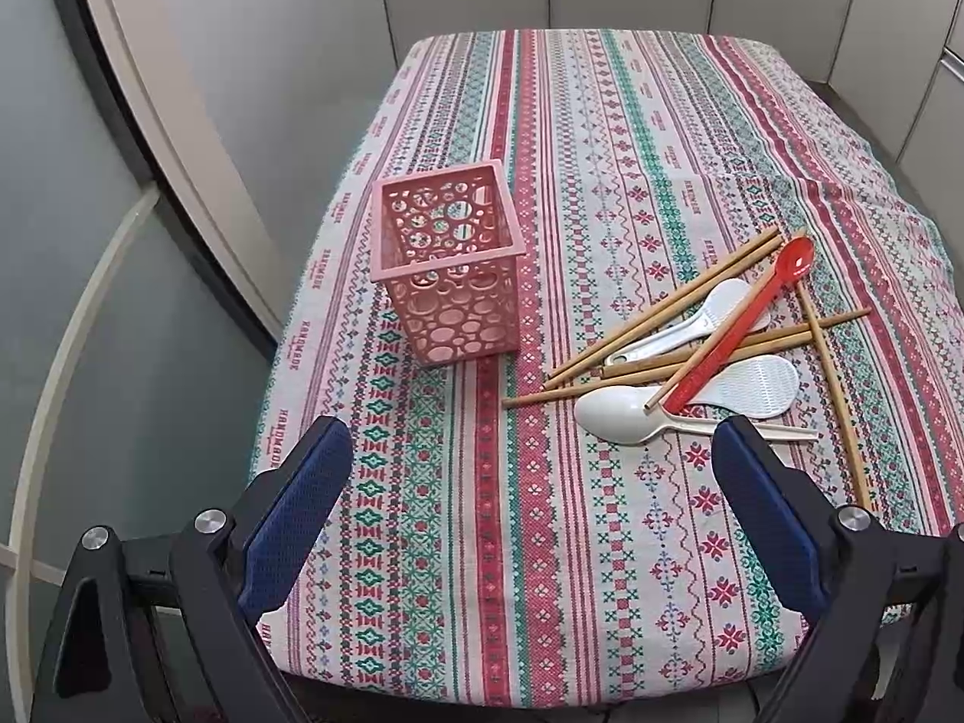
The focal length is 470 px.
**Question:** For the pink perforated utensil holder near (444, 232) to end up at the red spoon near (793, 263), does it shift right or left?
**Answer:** right

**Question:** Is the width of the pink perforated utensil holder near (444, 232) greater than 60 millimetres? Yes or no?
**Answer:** Yes

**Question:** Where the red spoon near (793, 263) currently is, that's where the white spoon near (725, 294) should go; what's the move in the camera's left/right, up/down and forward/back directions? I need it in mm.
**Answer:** 61 to the right, 24 up, 1 forward

